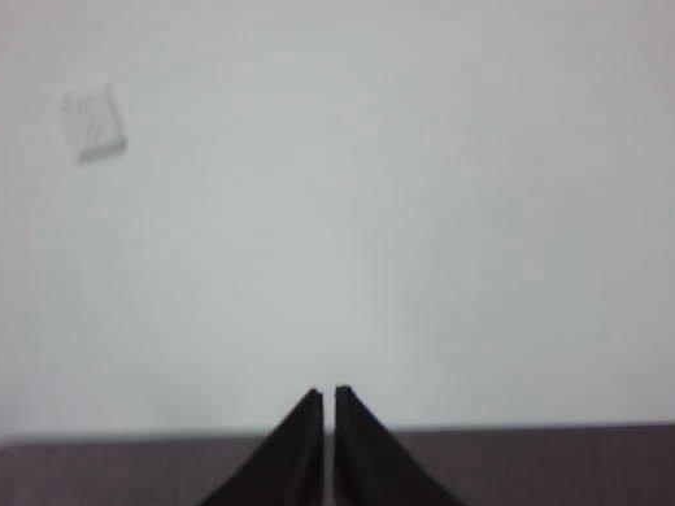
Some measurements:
**Question:** I'm trying to tell which is farther from the camera, point column 540, row 91 or point column 125, row 428.
**Answer:** That would be point column 125, row 428.

**Question:** Depth estimate for point column 236, row 46, please.
**Answer:** Approximately 29.3 inches.

**Question:** Estimate the camera's range to point column 187, row 315.
**Answer:** That's 34.0 inches.

**Question:** From point column 187, row 315, how far is point column 236, row 46?
**Answer:** Just about 15.2 inches.

